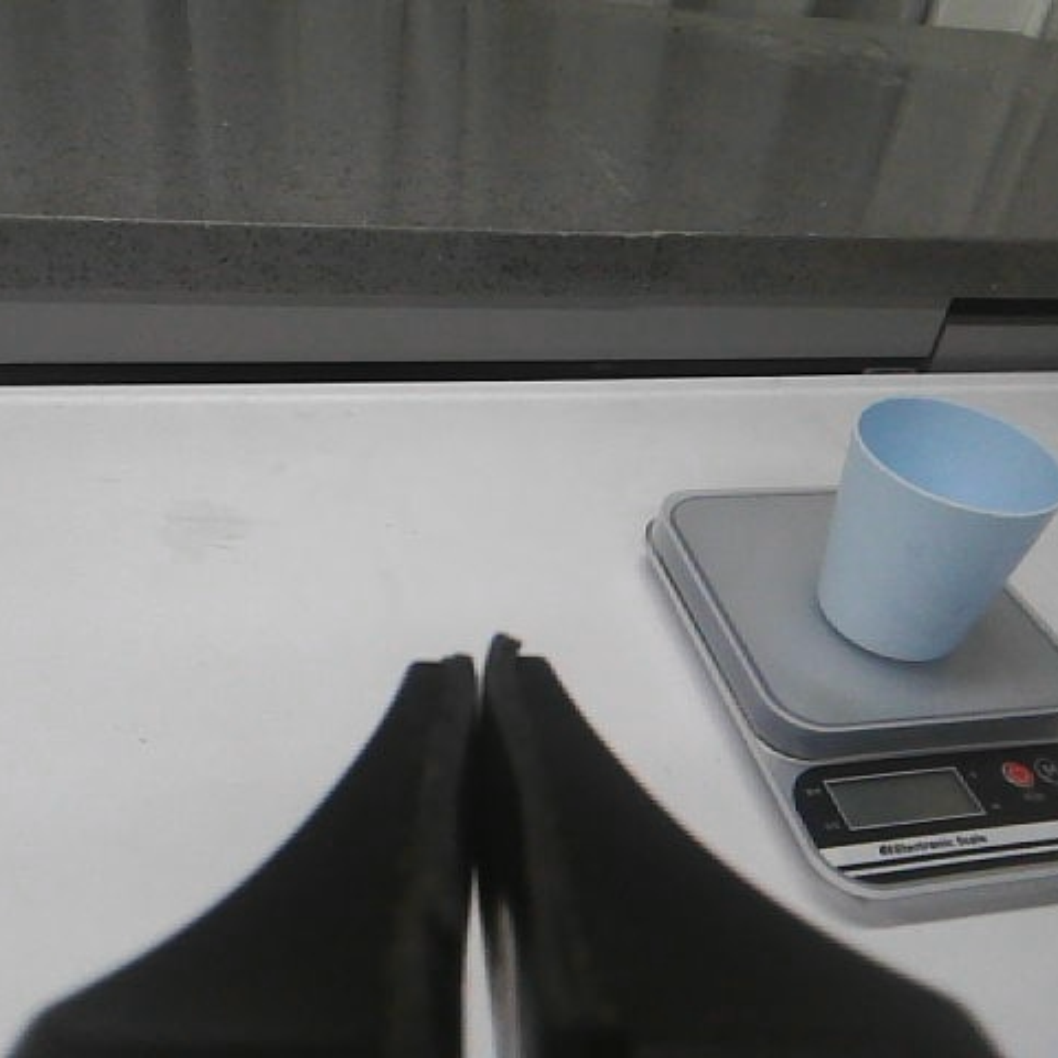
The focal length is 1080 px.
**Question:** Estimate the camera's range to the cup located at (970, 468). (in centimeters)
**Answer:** about 43.1cm

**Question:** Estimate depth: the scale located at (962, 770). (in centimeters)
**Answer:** about 40.5cm

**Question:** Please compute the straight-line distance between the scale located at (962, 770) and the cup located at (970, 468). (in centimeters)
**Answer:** about 11.7cm

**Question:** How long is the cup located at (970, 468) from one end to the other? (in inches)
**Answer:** about 4.0in

